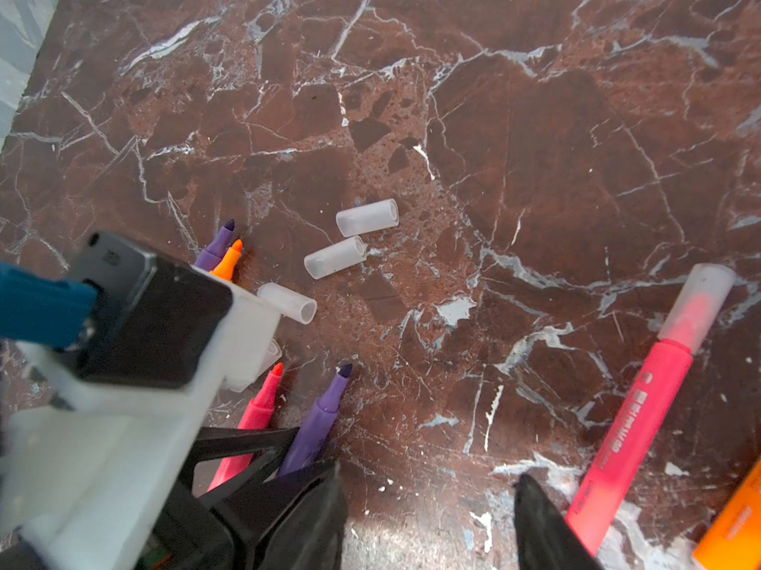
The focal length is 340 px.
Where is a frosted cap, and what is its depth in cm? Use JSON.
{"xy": [700, 301], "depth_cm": 14.5}
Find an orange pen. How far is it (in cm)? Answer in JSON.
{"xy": [756, 517], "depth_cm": 12.7}
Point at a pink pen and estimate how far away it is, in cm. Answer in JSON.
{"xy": [637, 423], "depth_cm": 14.4}
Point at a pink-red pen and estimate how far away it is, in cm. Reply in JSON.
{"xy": [260, 410], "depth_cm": 20.2}
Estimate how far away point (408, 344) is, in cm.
19.2
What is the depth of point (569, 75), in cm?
19.1
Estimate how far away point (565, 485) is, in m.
0.16
